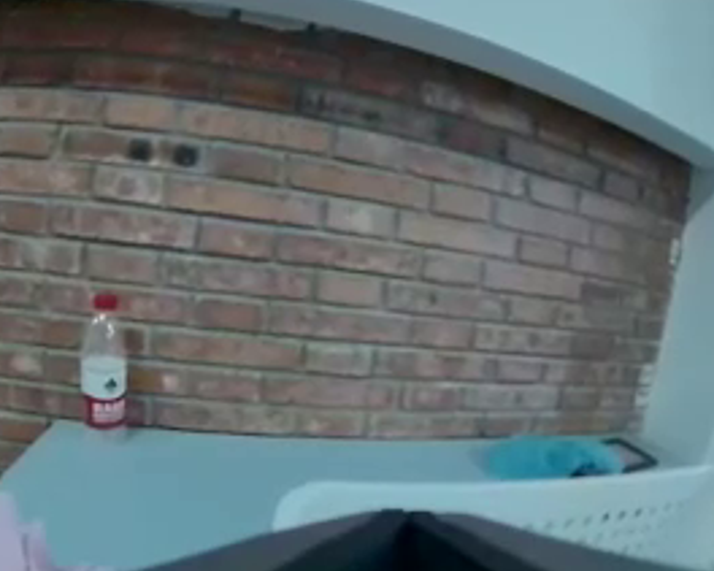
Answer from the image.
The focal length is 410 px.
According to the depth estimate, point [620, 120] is 665 mm from the camera.
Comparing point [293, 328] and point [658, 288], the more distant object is point [658, 288].
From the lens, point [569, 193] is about 736 mm away.
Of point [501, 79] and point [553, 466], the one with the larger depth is point [501, 79].
